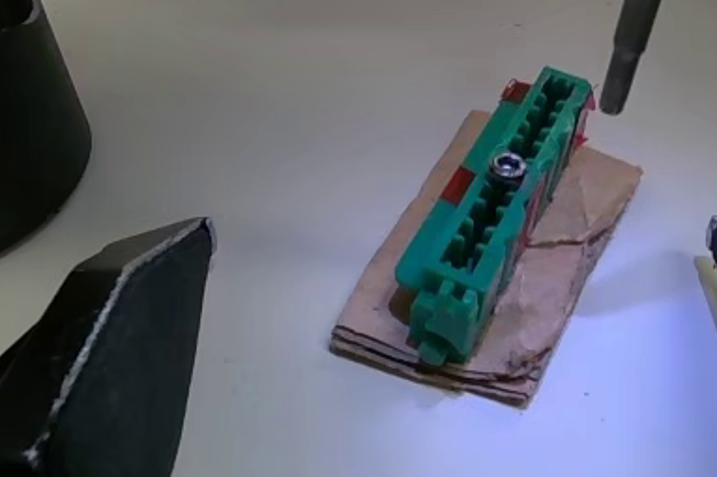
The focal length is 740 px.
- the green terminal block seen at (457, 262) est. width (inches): 0.5
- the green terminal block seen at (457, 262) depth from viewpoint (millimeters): 96
